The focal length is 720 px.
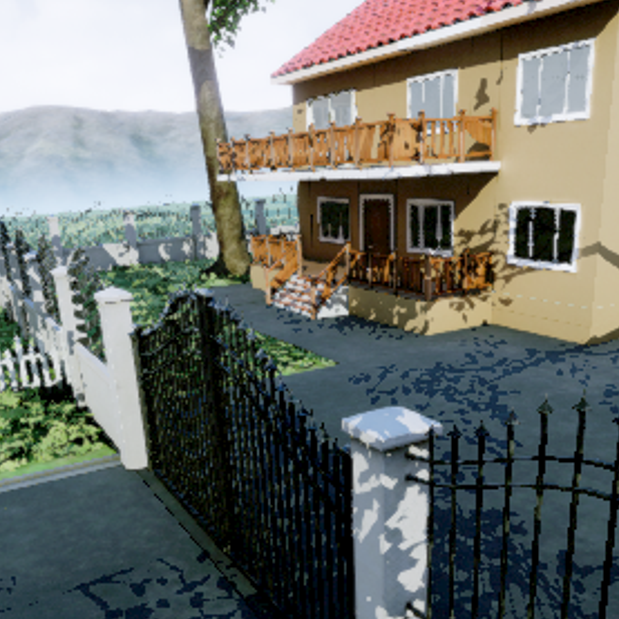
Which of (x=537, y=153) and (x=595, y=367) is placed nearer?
(x=595, y=367)

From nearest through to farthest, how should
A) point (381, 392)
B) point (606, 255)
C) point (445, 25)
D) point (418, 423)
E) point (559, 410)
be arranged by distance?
point (418, 423) → point (559, 410) → point (381, 392) → point (606, 255) → point (445, 25)

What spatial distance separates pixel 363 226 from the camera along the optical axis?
22.8 m

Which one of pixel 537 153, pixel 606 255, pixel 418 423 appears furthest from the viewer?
pixel 537 153

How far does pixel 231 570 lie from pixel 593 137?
11867 mm

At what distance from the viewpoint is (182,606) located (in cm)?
650

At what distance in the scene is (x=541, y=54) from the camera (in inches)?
635

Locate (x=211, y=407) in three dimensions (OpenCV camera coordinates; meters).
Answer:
(-1.01, 1.03, 7.19)

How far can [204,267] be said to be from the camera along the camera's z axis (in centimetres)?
3057

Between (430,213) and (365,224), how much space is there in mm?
3214

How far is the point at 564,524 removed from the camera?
7.92 metres

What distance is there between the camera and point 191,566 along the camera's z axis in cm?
723

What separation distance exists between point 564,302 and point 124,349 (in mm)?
10336

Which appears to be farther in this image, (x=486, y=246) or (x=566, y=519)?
(x=486, y=246)

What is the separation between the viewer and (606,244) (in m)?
15.3

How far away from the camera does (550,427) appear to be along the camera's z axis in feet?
35.8

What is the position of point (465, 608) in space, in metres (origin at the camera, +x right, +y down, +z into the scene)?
(1.47, 2.82, 6.38)

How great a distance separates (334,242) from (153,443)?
615 inches

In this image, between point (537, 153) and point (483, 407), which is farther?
point (537, 153)

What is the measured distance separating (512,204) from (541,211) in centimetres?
85

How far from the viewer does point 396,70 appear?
2051 cm

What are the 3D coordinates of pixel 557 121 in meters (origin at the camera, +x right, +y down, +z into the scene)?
(5.10, -3.72, 15.92)

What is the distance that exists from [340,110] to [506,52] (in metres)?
10.2
